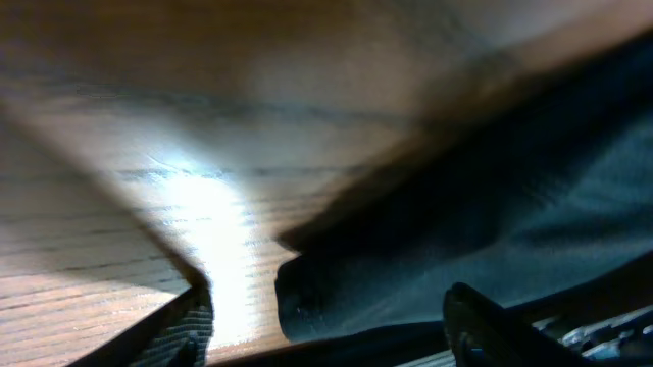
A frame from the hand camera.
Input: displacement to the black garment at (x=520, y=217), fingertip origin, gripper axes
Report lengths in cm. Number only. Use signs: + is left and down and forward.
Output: [-5.5, -2.3, 0.8]
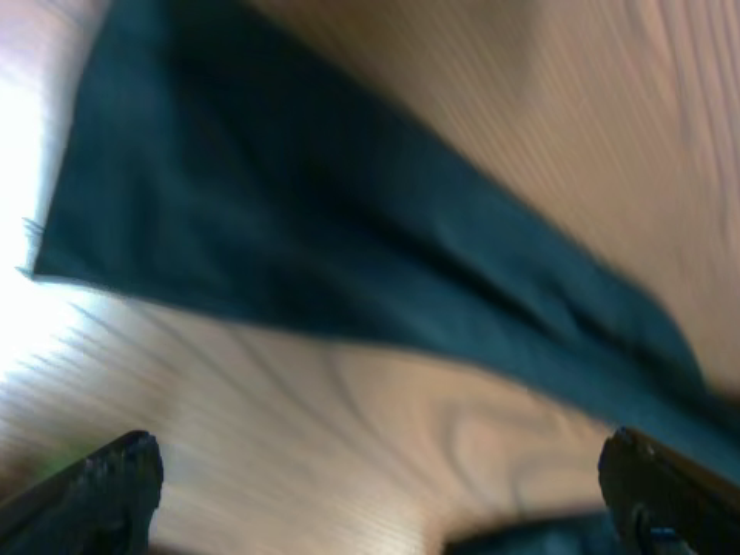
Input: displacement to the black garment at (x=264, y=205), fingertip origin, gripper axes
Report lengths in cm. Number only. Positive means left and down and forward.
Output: [5.1, -0.5, 13.8]
